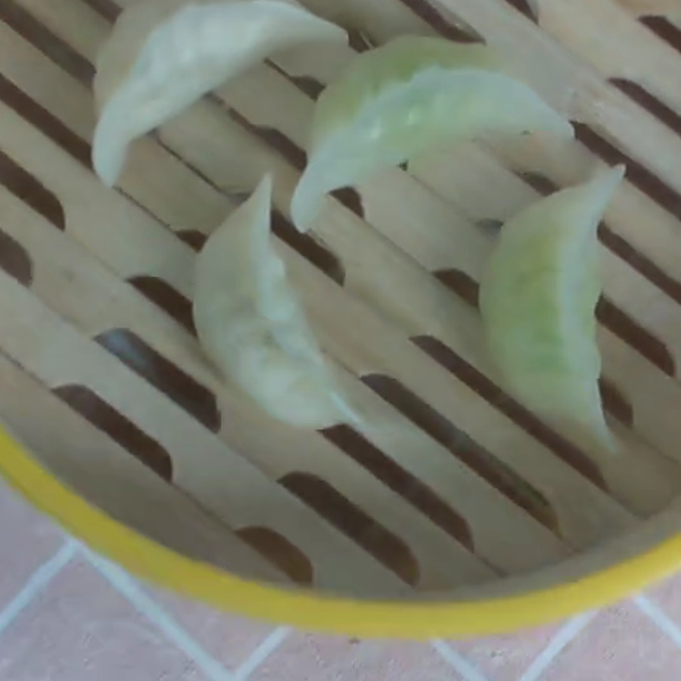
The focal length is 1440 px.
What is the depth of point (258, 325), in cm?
28.7
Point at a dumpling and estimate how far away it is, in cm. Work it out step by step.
Position in the image: (543, 282)
Edge pixels: (479, 301), (595, 306)
Apparent size = √((595 - 479)² + (306 - 301)²) = 116 px
Physical size ≈ 2.3 cm
Distance = focal length × physical size / apparent size = 1440 × 2.3 / 116 = 28.6 cm
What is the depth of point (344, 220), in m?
0.305
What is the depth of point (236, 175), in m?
0.306
